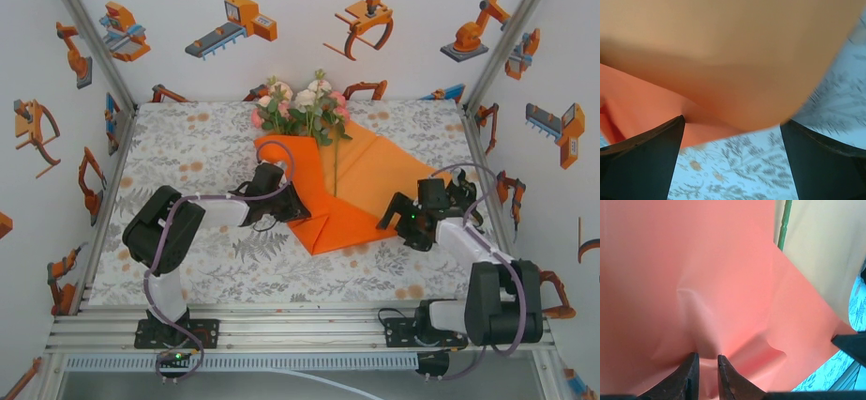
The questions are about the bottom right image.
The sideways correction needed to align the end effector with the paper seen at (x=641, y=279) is 3.5 centimeters to the left.
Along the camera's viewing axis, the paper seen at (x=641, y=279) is 11.4 centimeters out.
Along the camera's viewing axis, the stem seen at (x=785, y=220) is 18.1 centimeters out.
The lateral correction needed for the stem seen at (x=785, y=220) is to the right.
